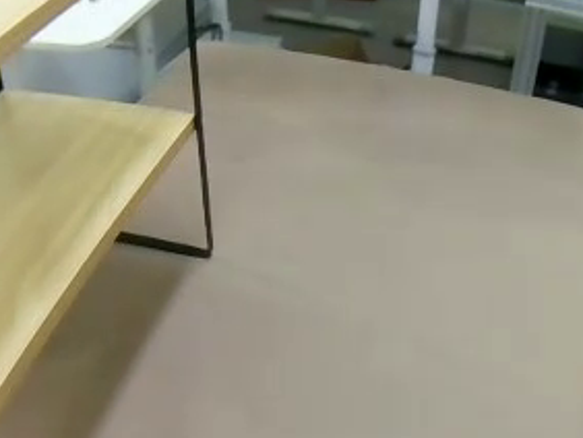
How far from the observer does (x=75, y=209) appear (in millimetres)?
539

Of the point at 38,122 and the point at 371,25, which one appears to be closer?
the point at 38,122

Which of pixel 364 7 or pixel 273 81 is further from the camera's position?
pixel 364 7

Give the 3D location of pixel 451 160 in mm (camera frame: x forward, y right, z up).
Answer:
(868, 186, 72)

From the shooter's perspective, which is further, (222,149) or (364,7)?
(364,7)

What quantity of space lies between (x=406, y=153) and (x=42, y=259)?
19.56 inches

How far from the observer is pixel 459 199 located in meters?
0.81

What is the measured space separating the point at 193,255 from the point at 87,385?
180 mm

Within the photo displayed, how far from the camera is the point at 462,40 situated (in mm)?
3262

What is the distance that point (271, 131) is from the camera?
0.92 m

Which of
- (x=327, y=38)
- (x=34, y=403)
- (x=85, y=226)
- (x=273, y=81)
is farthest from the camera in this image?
(x=327, y=38)

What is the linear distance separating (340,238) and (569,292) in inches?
9.28

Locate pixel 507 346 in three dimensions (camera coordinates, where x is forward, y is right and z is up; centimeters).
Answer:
(65.0, 19.4, -11.1)

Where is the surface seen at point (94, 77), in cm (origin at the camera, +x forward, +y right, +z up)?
(152.4, -40.9, 30.3)

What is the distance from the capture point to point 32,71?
1.34 metres

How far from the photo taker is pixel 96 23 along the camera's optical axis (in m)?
1.18

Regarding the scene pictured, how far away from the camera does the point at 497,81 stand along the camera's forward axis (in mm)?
3033

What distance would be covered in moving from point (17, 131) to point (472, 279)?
0.45 meters

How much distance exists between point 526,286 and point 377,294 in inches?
5.88

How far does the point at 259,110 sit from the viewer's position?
952 millimetres

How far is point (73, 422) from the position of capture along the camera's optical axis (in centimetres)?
58.7

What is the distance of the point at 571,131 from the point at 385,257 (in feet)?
1.20

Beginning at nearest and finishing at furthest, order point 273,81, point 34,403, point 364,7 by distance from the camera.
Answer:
point 34,403 → point 273,81 → point 364,7
